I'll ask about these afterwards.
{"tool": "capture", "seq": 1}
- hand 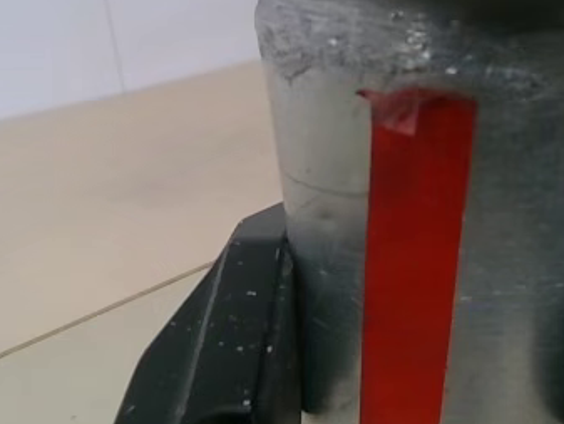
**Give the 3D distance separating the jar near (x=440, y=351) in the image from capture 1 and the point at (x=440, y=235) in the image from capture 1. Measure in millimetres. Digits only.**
13

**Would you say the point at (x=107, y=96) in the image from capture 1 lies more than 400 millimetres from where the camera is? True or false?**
True

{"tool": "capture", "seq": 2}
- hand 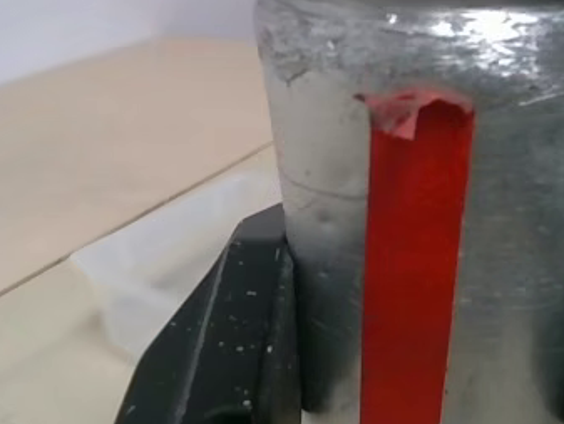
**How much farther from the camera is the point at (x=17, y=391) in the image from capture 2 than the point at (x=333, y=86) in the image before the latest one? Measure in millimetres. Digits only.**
184

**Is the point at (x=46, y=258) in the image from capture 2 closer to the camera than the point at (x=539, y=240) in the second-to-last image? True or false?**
False

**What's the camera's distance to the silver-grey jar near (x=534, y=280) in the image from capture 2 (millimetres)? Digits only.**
65

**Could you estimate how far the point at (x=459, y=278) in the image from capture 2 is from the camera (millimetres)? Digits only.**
65

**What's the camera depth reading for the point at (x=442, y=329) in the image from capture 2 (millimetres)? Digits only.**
66

